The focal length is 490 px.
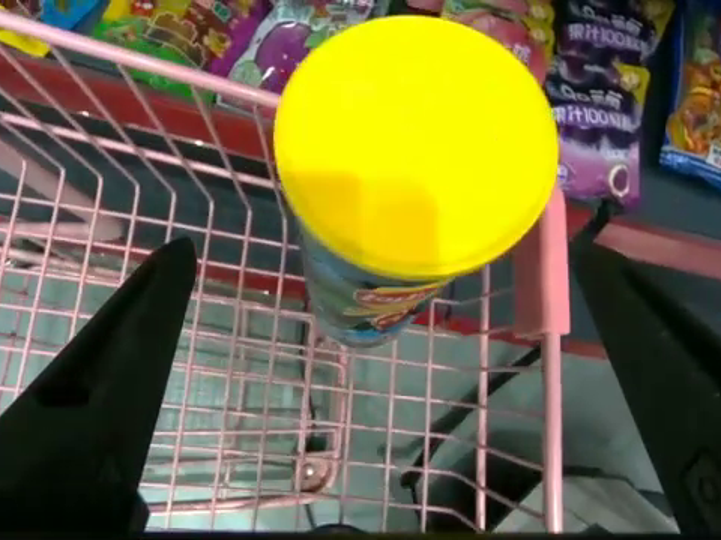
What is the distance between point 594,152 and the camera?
0.478 metres

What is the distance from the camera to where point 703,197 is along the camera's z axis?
50.8 cm

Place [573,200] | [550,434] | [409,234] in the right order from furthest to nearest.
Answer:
[573,200] → [550,434] → [409,234]

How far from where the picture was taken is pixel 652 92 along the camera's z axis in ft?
1.707

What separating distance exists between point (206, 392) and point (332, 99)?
0.900 m

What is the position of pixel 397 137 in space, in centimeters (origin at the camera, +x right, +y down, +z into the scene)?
(0.8, -3.1, 11.4)

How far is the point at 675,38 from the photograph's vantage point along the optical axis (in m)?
0.519

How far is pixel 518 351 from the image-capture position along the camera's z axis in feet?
3.103

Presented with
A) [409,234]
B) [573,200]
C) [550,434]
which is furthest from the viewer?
[573,200]

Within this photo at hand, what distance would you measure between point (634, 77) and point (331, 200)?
52.2 centimetres

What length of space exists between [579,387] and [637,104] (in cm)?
64.3

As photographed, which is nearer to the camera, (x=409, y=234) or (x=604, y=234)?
(x=409, y=234)

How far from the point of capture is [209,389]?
0.925 m

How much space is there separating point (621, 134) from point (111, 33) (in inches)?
18.98

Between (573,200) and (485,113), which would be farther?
(573,200)

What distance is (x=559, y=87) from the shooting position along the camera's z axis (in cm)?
49.5

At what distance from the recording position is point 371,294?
0.146 m

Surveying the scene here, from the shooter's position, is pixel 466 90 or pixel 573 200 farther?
pixel 573 200

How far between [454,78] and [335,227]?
46 millimetres

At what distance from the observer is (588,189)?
0.473 meters

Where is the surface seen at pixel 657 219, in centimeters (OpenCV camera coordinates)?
(30.0, -5.1, 49.5)

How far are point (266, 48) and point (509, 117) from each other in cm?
36.6

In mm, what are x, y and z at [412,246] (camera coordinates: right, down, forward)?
(12, -5, 112)
